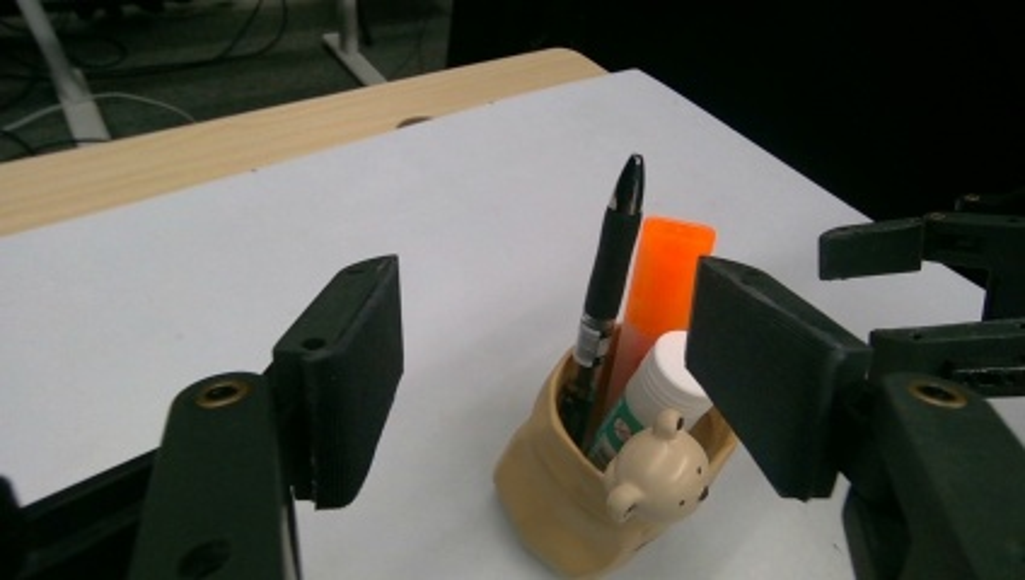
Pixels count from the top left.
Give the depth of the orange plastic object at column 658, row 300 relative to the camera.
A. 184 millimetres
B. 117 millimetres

A

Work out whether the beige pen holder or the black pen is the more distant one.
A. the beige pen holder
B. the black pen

A

